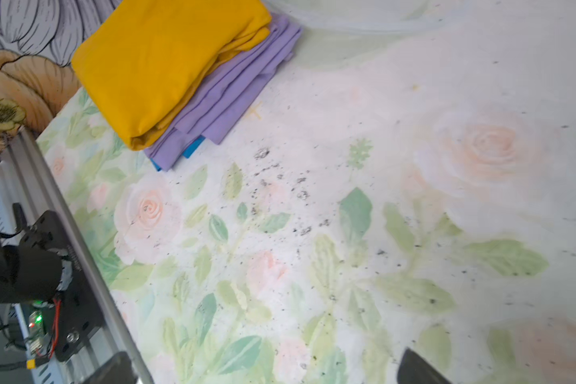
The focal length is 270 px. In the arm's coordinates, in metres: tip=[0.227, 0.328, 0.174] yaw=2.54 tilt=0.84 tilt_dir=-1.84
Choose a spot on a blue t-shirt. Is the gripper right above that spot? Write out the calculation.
Blue t-shirt: at (193, 147)
Where the gripper would land: (324, 328)
Error right in the picture ≈ -0.149 m
Error up in the picture ≈ 0.198 m
Picture right, in the arm's axes = (cos(yaw), sin(yaw)) = (cos(2.54), sin(2.54)) = (-0.824, 0.566)
Picture up, in the arm's axes = (-sin(yaw), cos(yaw)) = (-0.566, -0.824)
Move = error right × picture right + error up × picture up = -0.149 × (-0.824, 0.566) + 0.198 × (-0.566, -0.824) = (0.011, -0.247) m
Target = tip + move = (0.227, 0.328) + (0.011, -0.247) = (0.238, 0.081) m
Distance to move = √(0.011² + (-0.247)²) = 0.247 m
Lined up (within 0.02 m)? 0.247 ≥ 0.02, so no
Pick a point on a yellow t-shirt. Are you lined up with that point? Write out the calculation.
Yellow t-shirt: at (166, 49)
Where the gripper would land: (324, 328)
Error right in the picture ≈ -0.138 m
Error up in the picture ≈ 0.267 m
Picture right, in the arm's axes = (cos(yaw), sin(yaw)) = (cos(2.54), sin(2.54)) = (-0.824, 0.566)
Picture up, in the arm's axes = (-sin(yaw), cos(yaw)) = (-0.566, -0.824)
Move = error right × picture right + error up × picture up = -0.138 × (-0.824, 0.566) + 0.267 × (-0.566, -0.824) = (-0.037, -0.298) m
Target = tip + move = (0.227, 0.328) + (-0.037, -0.298) = (0.190, 0.030) m
Distance to move = √((-0.037)² + (-0.298)²) = 0.300 m
Lined up (within 0.02 m)? 0.300 ≥ 0.02, so no
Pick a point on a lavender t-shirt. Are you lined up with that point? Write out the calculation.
Lavender t-shirt: at (233, 87)
Where the gripper would land: (324, 328)
Error right in the picture ≈ -0.085 m
Error up in the picture ≈ 0.249 m
Picture right, in the arm's axes = (cos(yaw), sin(yaw)) = (cos(2.54), sin(2.54)) = (-0.824, 0.566)
Picture up, in the arm's axes = (-sin(yaw), cos(yaw)) = (-0.566, -0.824)
Move = error right × picture right + error up × picture up = -0.085 × (-0.824, 0.566) + 0.249 × (-0.566, -0.824) = (-0.071, -0.253) m
Target = tip + move = (0.227, 0.328) + (-0.071, -0.253) = (0.156, 0.075) m
Distance to move = √((-0.071)² + (-0.253)²) = 0.263 m
Lined up (within 0.02 m)? 0.263 ≥ 0.02, so no
